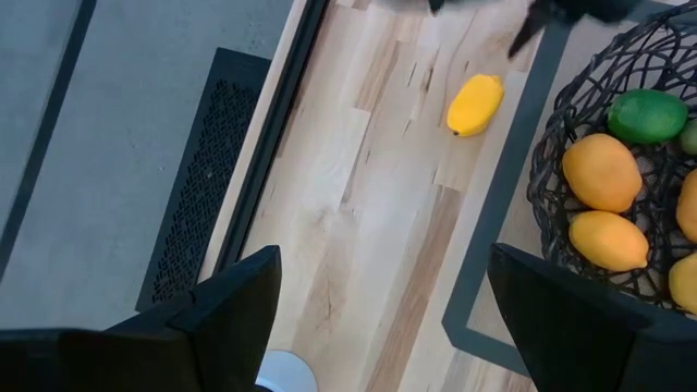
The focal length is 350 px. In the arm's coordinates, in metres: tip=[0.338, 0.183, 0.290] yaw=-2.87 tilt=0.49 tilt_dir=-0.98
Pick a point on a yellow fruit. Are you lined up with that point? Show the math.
Yellow fruit: at (608, 240)
Spot straight below the gripper: (406, 246)
Offset right in the image ~ 0.183 m
Offset up in the image ~ 0.006 m
Image right, in the arm's axes = (cos(yaw), sin(yaw)) = (cos(-2.87), sin(-2.87)) = (-0.963, -0.268)
Image up, in the arm's axes = (-sin(yaw), cos(yaw)) = (0.268, -0.963)
Move = offset right * image right + offset up * image up = 0.183 * (-0.963, -0.268) + 0.006 * (0.268, -0.963) = (-0.175, -0.055) m
Goal = tip + move = (0.338, 0.183) + (-0.175, -0.055) = (0.163, 0.128) m
Distance to move = sqrt((-0.175)**2 + (-0.055)**2) = 0.183 m
Lined up (within 0.02 m)? 0.183 >= 0.02, so no
